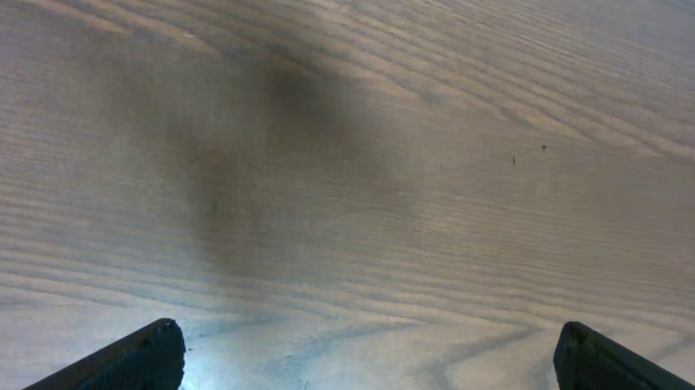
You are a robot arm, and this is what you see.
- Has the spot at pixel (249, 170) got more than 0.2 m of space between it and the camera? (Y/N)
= Y.
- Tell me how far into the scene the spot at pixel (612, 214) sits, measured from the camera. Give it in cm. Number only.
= 36.6
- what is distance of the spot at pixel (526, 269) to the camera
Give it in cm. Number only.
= 32.9
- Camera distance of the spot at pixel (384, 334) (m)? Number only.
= 0.287
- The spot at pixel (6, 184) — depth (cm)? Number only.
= 24.2
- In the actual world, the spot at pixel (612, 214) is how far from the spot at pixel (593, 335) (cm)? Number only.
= 35.2
